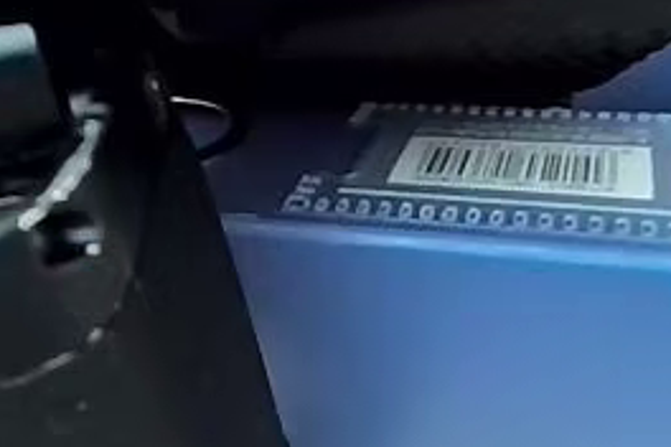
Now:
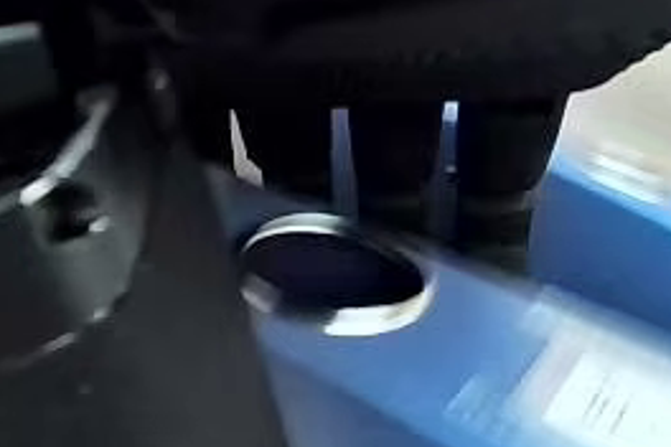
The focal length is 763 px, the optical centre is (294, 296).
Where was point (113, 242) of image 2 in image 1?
moved
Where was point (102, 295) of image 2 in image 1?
moved
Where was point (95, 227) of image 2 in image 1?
moved
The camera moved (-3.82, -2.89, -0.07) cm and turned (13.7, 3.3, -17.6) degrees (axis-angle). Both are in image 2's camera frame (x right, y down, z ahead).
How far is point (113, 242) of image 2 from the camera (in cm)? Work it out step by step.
Match in image 1: it moved, so can't triangulate
Depth ~ 5.7 cm
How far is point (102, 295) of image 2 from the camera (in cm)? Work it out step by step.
Match in image 1: it moved, so can't triangulate
Depth ~ 5.6 cm
